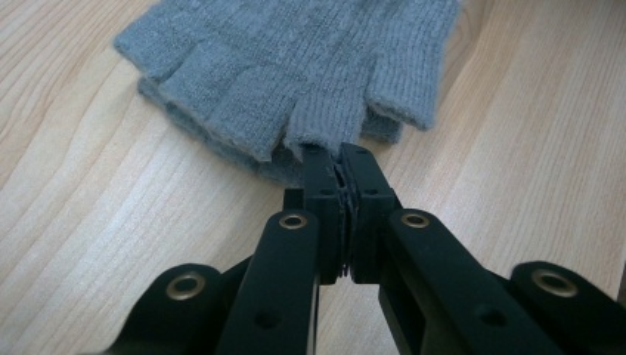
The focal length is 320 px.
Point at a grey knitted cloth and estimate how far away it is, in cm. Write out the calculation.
Location: (276, 76)
Edges: (142, 92), (436, 92)
Size in pixels = 436 - 142 = 294 px
Real size ≈ 12.9 cm
Distance from the camera = focal length * real size / size in pixels = 320 * 12.9 / 294 = 14.0 cm
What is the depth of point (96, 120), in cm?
14.3
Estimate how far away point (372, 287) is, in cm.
13.1
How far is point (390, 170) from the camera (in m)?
0.148
